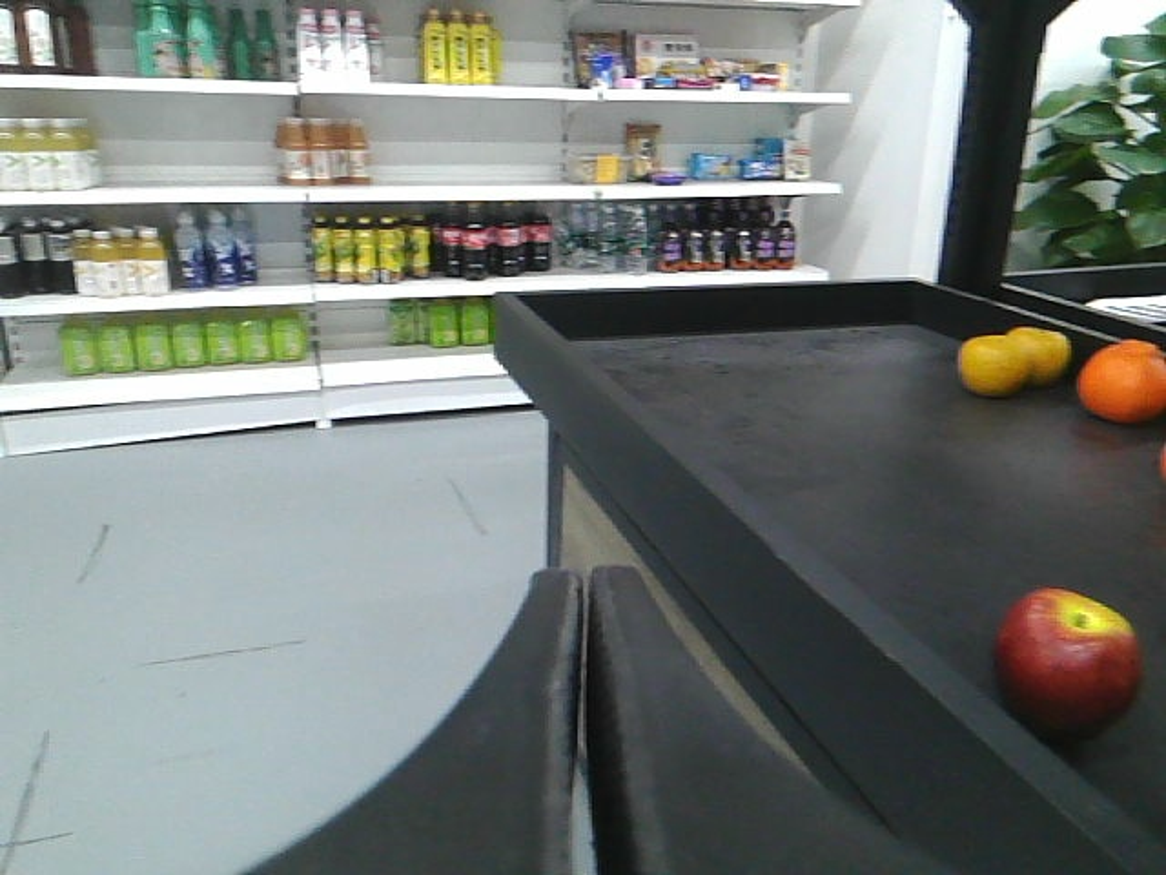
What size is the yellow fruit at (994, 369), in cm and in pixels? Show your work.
True span: about 7.5 cm
Opposite edges: (994, 336), (994, 396)
Span in pixels = 396 - 336 = 60 px
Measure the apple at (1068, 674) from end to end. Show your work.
True span: about 8.1 cm
Opposite edges: (1068, 591), (1068, 739)
Span in pixels = 739 - 591 = 148 px
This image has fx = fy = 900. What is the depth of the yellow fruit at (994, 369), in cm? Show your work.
Distance from the camera = focal length * true span / span in pixels = 900 * 7.5 / 60 = 112.5 cm
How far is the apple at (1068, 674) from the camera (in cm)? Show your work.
Distance from the camera = focal length * true span / span in pixels = 900 * 8.1 / 148 = 49.3 cm
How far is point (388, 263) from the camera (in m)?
2.829
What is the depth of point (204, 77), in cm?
253.6
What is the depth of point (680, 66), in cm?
306.4
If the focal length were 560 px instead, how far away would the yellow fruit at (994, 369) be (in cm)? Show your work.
Distance from the camera = focal length * true span / span in pixels = 560 * 7.5 / 60 = 70.0 cm
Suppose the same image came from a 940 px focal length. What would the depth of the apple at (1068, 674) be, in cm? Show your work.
Distance from the camera = focal length * true span / span in pixels = 940 * 8.1 / 148 = 51.4 cm
